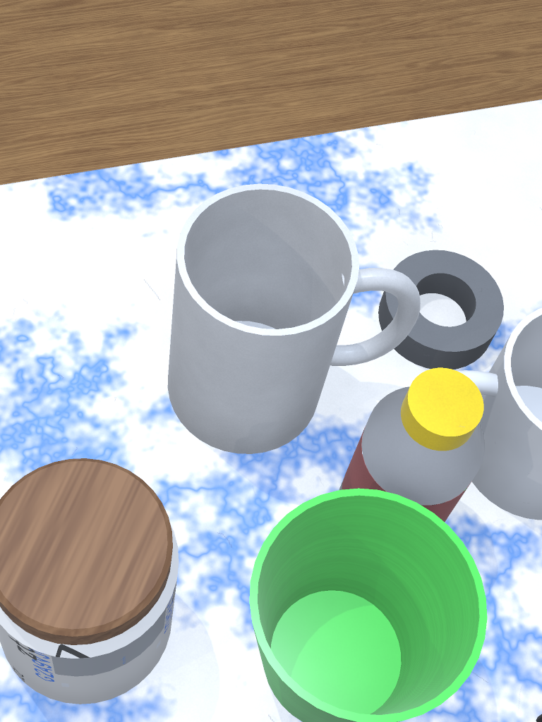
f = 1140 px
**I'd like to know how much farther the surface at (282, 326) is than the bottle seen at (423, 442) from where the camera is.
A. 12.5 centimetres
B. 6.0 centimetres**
A. 12.5 centimetres

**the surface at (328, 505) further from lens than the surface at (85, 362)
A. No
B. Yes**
A. No

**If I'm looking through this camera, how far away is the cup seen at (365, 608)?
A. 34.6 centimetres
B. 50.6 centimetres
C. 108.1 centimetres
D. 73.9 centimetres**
B. 50.6 centimetres

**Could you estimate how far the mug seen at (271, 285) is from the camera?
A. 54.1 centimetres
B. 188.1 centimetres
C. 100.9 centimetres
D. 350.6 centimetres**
A. 54.1 centimetres

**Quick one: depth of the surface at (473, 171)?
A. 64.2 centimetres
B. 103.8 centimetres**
A. 64.2 centimetres

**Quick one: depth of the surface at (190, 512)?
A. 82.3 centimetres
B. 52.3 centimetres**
B. 52.3 centimetres

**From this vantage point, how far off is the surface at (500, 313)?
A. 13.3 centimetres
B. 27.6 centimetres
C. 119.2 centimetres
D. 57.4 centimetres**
D. 57.4 centimetres

